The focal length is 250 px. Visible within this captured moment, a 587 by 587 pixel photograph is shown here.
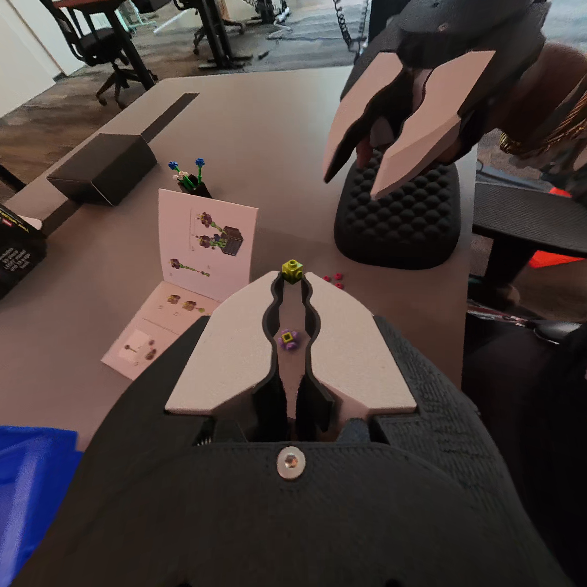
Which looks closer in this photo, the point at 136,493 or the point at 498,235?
the point at 136,493

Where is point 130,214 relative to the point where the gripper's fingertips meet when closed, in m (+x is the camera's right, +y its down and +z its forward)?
(-0.246, -0.110, 0.230)

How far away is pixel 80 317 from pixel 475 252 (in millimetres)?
1290

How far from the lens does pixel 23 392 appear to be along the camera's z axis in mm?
245

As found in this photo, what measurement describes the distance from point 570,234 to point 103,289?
0.589m

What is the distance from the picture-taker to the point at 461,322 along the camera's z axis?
21.0cm

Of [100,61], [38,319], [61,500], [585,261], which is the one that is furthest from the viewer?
[100,61]

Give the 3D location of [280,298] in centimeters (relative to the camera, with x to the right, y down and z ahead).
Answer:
(-0.6, 0.2, 12.0)

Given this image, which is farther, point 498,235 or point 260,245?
point 498,235

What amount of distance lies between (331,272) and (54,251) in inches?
15.71

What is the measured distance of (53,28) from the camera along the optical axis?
3318mm

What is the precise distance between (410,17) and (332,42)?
10.719ft

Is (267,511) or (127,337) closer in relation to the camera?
(267,511)

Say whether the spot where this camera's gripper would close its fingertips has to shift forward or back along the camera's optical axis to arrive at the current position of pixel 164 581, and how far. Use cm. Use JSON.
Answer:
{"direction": "back", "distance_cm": 10.7}

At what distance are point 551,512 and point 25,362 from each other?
0.445m

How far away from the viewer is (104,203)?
392 mm

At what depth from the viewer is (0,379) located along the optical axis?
25.7cm

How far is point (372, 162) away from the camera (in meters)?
0.304

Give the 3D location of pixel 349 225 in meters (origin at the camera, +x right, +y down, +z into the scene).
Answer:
(0.060, -0.072, 0.263)

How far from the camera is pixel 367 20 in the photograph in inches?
92.51

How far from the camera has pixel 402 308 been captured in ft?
0.741

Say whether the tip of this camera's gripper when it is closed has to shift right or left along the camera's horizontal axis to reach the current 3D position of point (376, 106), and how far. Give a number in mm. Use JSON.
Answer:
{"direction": "right", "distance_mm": 55}

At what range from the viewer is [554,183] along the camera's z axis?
20.8cm

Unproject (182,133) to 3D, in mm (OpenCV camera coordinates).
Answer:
(-218, -315, 484)

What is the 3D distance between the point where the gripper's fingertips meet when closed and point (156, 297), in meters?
0.203

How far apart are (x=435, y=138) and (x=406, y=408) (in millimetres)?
140

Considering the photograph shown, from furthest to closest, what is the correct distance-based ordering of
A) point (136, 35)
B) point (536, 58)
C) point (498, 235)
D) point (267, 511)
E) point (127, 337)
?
point (136, 35) > point (498, 235) > point (127, 337) > point (536, 58) > point (267, 511)
